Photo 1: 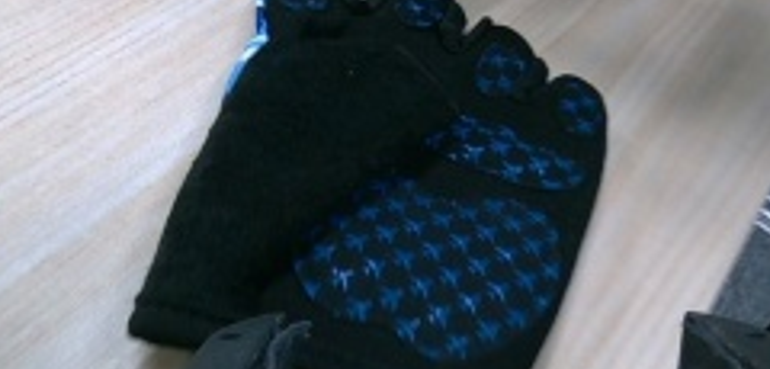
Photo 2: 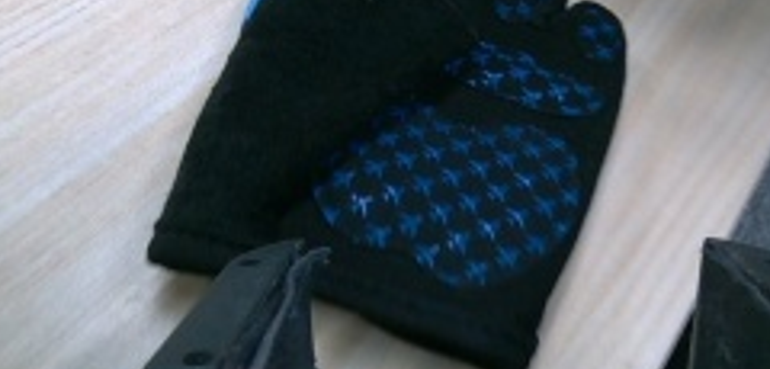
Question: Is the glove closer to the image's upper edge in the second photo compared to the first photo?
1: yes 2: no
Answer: 1

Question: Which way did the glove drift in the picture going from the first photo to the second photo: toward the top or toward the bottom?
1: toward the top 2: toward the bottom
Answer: 1

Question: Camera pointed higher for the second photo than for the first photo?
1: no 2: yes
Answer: 1

